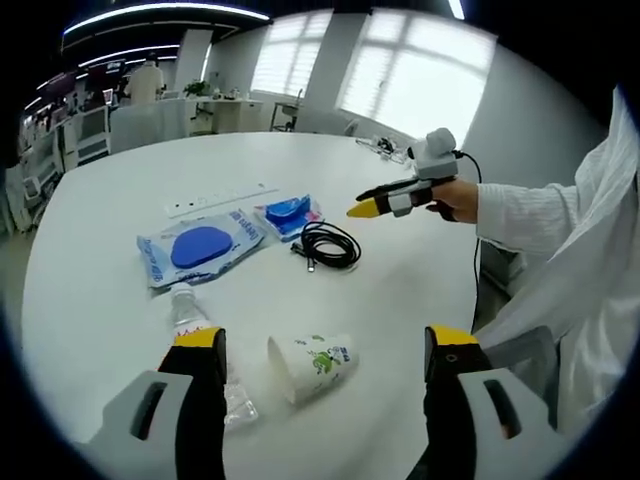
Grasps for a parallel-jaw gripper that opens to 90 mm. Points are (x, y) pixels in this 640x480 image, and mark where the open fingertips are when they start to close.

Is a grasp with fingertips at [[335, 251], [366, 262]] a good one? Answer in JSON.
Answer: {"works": true}

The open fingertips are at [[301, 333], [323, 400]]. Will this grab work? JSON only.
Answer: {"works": true}

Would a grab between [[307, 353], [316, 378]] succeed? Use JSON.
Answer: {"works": false, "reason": "too_narrow"}

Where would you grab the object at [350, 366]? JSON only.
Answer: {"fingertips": [[306, 331], [326, 399]]}

